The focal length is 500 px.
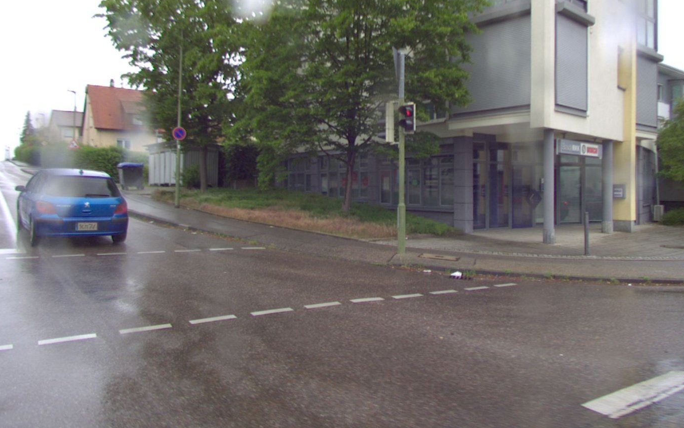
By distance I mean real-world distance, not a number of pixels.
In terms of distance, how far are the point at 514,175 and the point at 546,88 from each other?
4763mm

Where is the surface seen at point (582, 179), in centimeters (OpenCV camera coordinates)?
(858, -121, 1781)

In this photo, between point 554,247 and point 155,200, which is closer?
point 554,247

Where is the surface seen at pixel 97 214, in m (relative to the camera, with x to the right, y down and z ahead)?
(-4.35, -0.01, 8.99)

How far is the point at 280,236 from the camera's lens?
1222 cm

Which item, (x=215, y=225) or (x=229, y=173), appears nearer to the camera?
(x=215, y=225)

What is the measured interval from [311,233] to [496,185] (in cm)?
708

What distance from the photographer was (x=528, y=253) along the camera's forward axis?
11.0 meters

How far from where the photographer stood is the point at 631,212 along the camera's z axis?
16213mm

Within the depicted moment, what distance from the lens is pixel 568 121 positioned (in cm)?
1314

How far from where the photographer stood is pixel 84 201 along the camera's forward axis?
350 inches

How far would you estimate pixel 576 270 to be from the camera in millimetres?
9096

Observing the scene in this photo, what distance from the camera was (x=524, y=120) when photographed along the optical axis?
13.0 m

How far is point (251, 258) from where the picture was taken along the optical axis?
9475 mm

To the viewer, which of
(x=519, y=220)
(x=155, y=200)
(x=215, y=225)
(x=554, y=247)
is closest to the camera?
(x=554, y=247)

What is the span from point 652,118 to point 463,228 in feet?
27.7

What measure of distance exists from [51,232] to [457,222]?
426 inches

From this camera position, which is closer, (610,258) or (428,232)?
(610,258)

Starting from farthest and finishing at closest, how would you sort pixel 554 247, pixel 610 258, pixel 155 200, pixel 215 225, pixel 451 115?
pixel 155 200 → pixel 451 115 → pixel 215 225 → pixel 554 247 → pixel 610 258

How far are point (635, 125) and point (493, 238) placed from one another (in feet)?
21.5

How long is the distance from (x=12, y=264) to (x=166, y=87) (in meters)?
12.2

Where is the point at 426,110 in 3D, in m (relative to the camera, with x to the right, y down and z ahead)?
(1.97, -2.34, 11.56)

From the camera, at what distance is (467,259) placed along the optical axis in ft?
32.5
